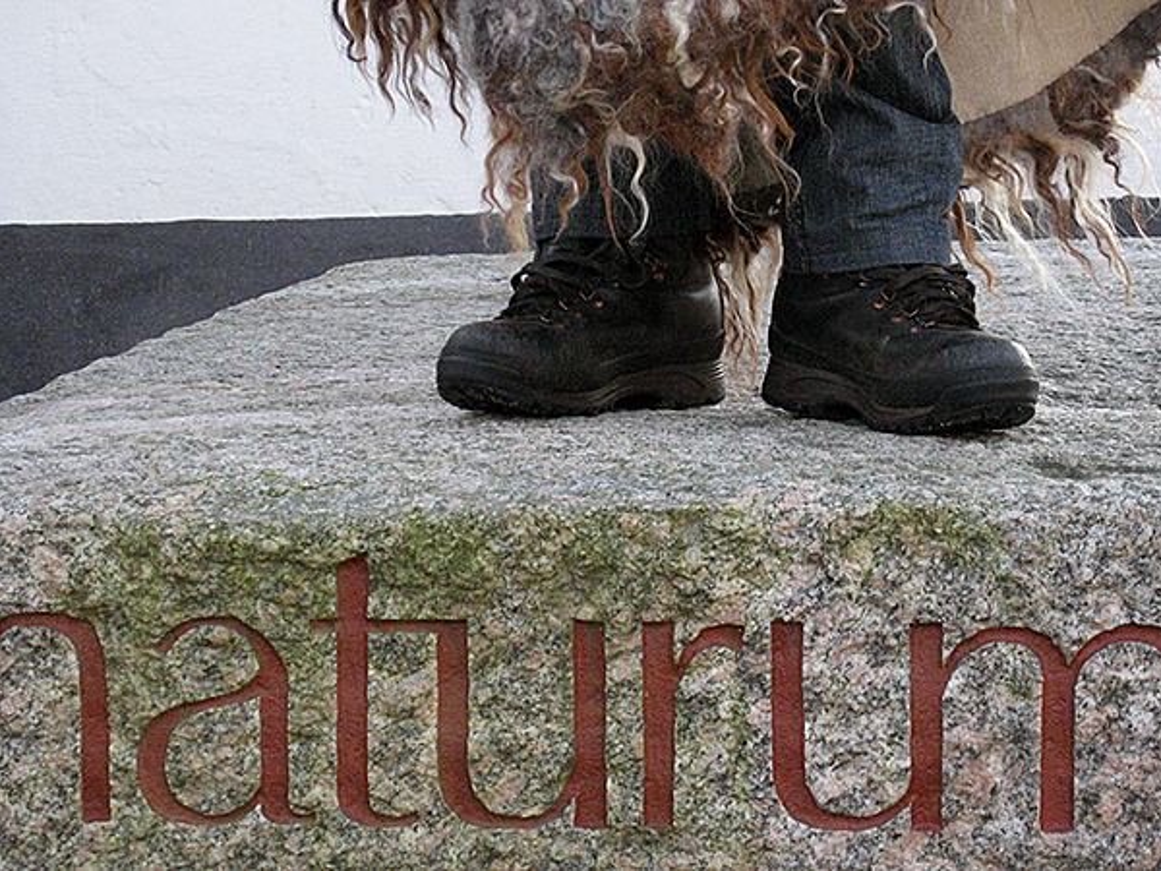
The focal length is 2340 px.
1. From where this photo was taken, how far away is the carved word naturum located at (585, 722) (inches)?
Its depth is about 71.8 inches.
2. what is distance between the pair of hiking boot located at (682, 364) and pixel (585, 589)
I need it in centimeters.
About 39.4 centimeters apart.
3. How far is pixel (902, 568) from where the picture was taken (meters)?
Somewhere near 1.761 meters.
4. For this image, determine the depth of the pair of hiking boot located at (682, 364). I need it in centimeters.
The pair of hiking boot located at (682, 364) sits about 213.4 centimeters away.
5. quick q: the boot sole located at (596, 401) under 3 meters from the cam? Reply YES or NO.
YES.
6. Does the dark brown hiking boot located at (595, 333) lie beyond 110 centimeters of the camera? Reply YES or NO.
YES.
